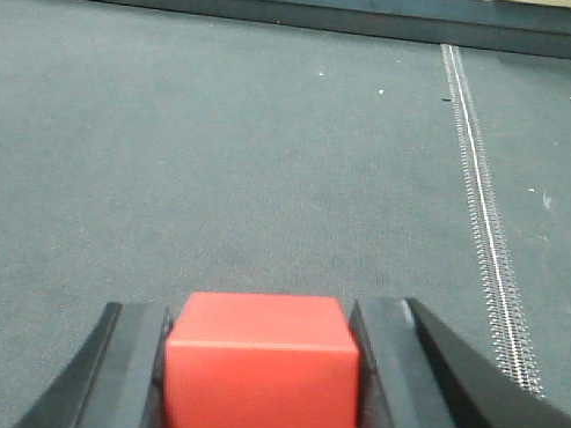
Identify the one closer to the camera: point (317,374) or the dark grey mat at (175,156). Point (317,374)
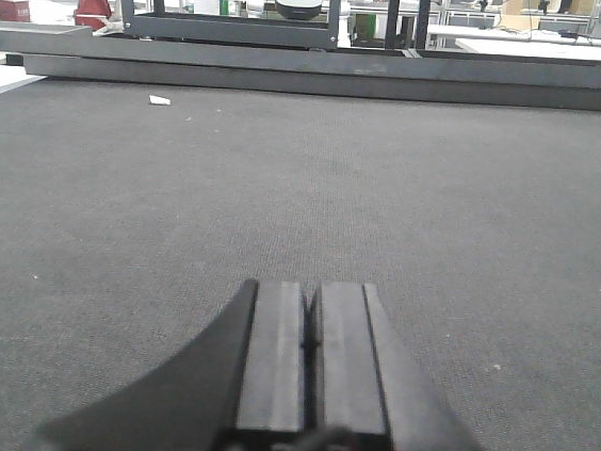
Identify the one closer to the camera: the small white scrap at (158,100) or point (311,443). Point (311,443)
